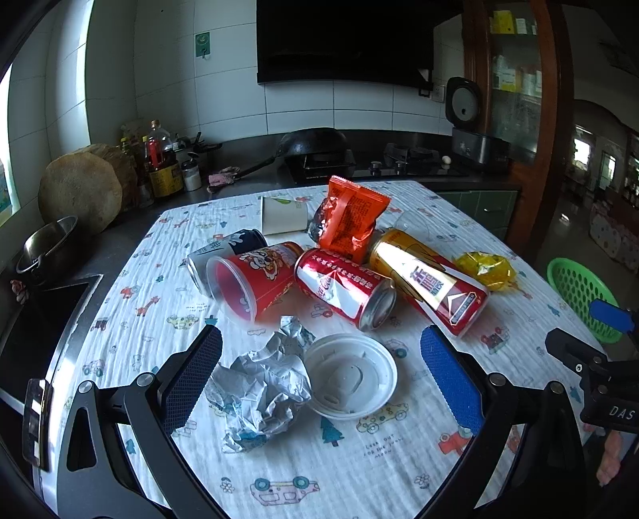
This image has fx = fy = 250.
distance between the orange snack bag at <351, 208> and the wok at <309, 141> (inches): 26.6
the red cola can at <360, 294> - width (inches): 2.1
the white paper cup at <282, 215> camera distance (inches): 16.7
